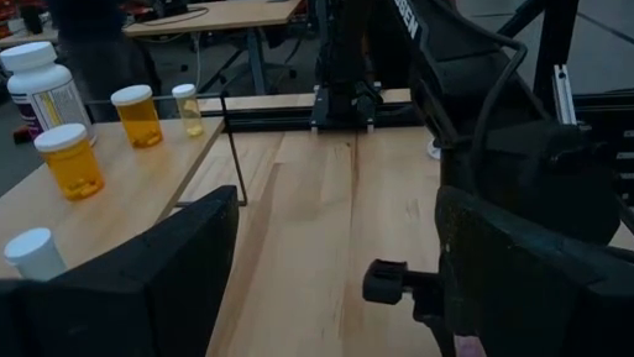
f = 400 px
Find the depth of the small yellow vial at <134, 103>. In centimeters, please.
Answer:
roughly 46.2 centimeters
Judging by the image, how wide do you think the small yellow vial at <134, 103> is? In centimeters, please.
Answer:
roughly 4.1 centimeters
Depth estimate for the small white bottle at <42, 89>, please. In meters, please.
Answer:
roughly 0.441 meters
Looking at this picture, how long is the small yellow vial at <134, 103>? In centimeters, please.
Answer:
roughly 7.5 centimeters
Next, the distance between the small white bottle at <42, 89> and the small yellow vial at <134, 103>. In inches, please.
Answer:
roughly 3.8 inches
